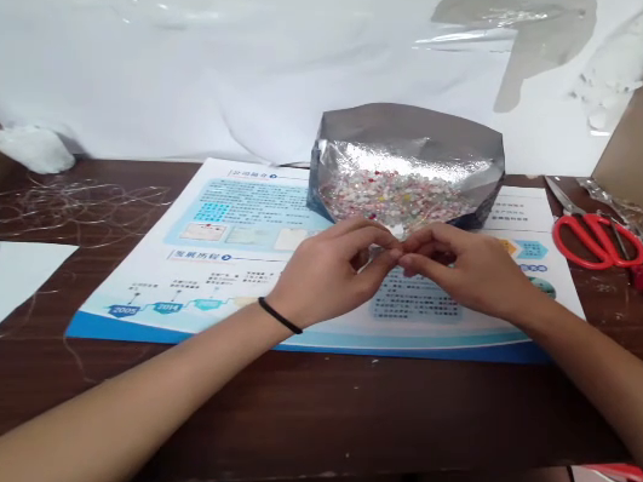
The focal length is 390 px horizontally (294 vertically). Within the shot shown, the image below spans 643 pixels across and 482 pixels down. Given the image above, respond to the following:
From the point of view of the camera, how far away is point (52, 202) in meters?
0.49

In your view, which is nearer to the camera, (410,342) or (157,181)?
(410,342)

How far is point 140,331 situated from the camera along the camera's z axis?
36.5 centimetres

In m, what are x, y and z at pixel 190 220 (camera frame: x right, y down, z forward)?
(-0.129, -0.030, 0.450)

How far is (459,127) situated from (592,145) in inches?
6.98

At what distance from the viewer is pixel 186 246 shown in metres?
0.42

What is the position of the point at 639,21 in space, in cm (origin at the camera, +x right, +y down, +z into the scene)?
(27.5, -25.8, 26.9)

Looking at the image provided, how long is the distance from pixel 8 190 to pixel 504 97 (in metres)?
0.55

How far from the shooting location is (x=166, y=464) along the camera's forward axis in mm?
297

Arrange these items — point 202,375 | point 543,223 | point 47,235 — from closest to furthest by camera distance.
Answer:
1. point 202,375
2. point 543,223
3. point 47,235

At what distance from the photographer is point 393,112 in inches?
16.31

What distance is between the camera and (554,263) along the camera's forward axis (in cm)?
35.2

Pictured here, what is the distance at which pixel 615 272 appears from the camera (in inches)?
13.32

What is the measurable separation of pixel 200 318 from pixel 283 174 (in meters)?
0.24

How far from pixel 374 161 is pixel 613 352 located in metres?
0.36

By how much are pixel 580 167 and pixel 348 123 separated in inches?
12.16

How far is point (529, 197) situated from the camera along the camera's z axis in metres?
0.43

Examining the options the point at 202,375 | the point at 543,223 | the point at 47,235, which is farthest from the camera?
the point at 47,235

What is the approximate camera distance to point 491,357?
0.965ft

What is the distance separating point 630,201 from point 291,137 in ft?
1.32

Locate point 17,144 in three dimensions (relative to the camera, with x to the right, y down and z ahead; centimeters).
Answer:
(-30.6, -13.8, 49.8)

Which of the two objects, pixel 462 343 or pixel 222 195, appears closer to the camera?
pixel 462 343
